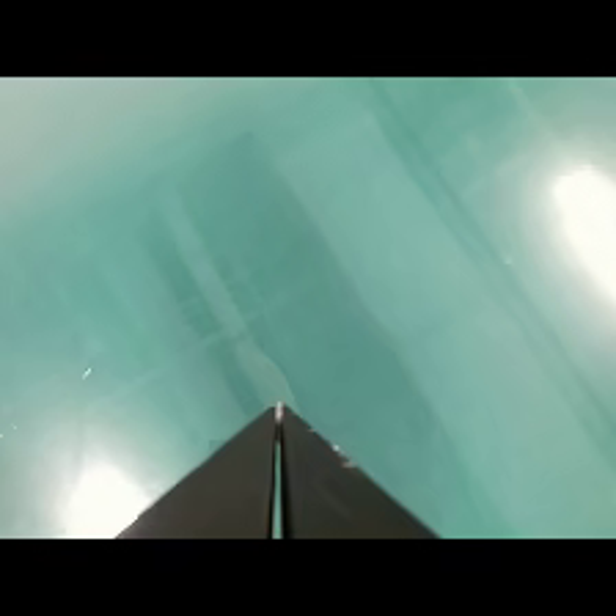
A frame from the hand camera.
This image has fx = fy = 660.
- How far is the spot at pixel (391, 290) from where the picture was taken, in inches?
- 20.1 inches
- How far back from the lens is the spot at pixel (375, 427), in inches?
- 19.0 inches
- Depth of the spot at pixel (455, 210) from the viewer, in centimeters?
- 52.9 centimeters
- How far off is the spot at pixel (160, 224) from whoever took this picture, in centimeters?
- 51.9 centimeters
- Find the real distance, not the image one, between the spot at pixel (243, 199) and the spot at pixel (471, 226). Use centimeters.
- 18.3 centimeters
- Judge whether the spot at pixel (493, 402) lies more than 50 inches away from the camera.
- no
